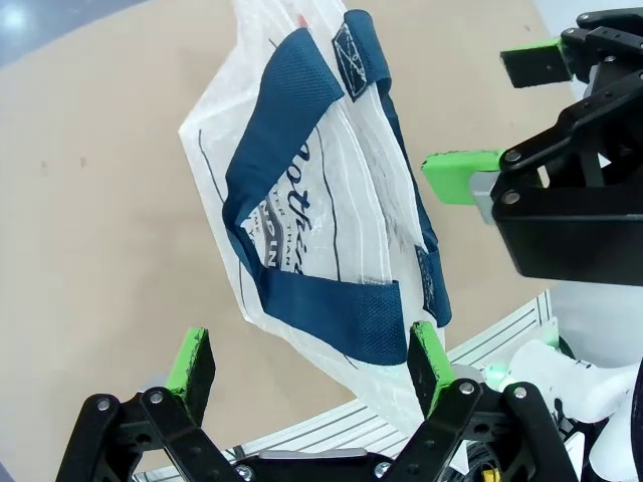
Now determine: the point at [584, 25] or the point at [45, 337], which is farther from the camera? the point at [45, 337]
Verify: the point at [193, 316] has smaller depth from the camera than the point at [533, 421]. no
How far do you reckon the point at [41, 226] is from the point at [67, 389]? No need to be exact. 21cm
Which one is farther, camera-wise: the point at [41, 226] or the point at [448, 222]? the point at [448, 222]
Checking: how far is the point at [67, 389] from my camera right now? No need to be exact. 37cm
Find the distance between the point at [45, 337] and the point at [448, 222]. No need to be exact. 57cm
